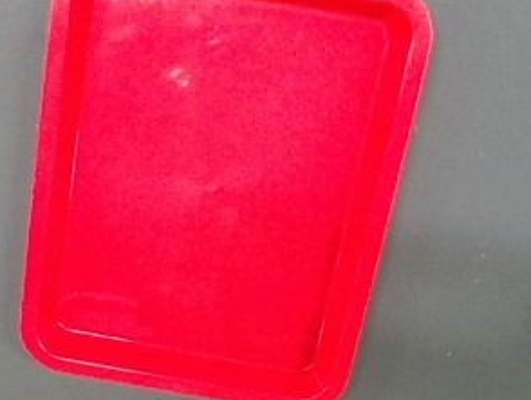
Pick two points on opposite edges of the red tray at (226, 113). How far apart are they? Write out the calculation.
True size ≈ 26.4 cm
Edges: (38, 146), (391, 205)
Size in pixels = sqrt((391 - 38)^2 + (205 - 146)^2) = 358 px
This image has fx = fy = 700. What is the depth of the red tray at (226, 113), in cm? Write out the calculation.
Distance = focal length * true size / size in pixels = 700 * 26.4 / 358 = 51.6 cm
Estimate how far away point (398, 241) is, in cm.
54.8
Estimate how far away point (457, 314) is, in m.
0.562
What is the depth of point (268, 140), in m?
0.532
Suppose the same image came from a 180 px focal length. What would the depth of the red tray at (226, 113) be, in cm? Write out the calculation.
Distance = focal length * true size / size in pixels = 180 * 26.4 / 358 = 13.3 cm
